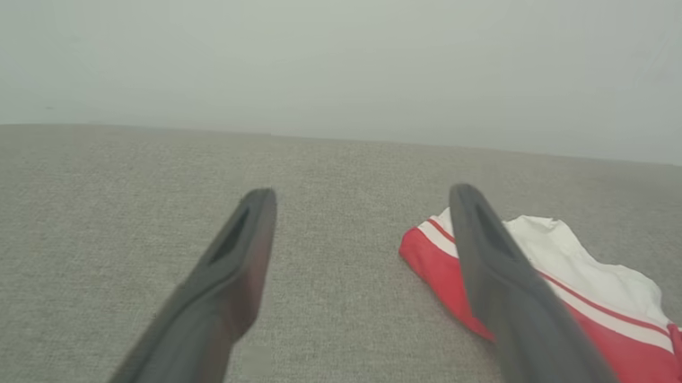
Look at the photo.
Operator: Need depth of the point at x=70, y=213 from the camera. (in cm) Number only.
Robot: 34.4
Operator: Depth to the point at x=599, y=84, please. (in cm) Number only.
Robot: 63.0
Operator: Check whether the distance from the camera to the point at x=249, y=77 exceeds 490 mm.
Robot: Yes
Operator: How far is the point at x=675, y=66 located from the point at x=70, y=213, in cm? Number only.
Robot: 79.4
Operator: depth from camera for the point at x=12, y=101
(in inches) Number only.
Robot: 26.0
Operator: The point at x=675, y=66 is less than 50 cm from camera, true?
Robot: No
